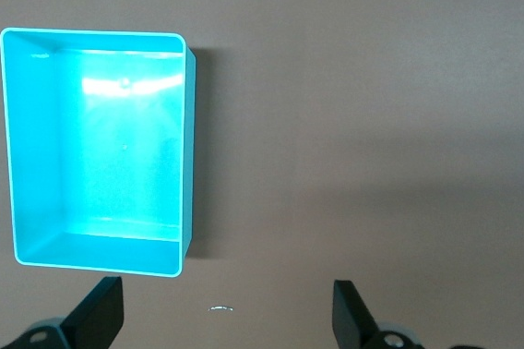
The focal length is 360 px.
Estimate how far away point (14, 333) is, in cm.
62.8
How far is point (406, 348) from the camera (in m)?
0.103
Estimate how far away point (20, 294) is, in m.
0.616
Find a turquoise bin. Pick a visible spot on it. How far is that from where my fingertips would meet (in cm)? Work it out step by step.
Where the fingertips would meet: at (228, 299), depth ≈ 16.4 cm
Turquoise bin: at (99, 102), depth ≈ 55.9 cm
Forward = object depth - fingertip depth = 55.9 - 16.4 = 39.5 cm
Right of the fingertips ≈ -22.8 cm
Down from the fingertips ≈ -15.9 cm
Distance = sqrt(forward^2 + right^2 + down^2) = sqrt(39.5^2 + (-22.8)^2 + (-15.9)^2) = 48.3 cm
